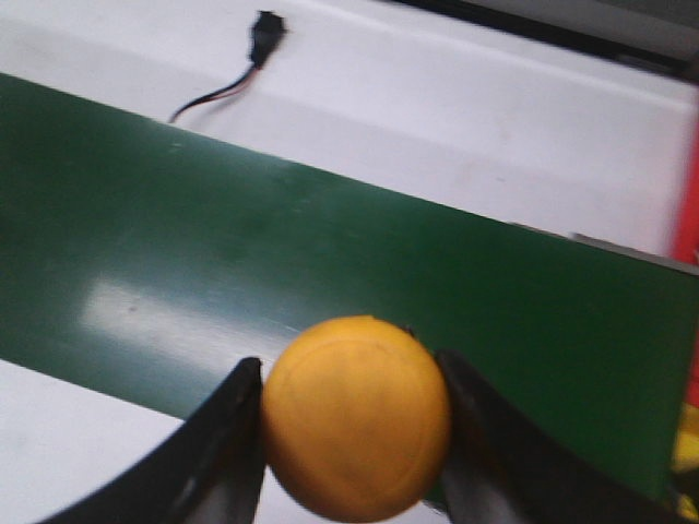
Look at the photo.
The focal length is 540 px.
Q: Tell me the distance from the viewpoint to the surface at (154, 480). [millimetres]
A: Approx. 70mm.
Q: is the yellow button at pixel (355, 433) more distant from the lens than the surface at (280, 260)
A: No.
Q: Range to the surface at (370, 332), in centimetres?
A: Approx. 10.3cm.
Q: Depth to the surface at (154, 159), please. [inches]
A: Approx. 12.0in.
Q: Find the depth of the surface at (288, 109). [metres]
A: Approx. 0.390m.
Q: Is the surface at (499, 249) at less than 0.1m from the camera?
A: No.
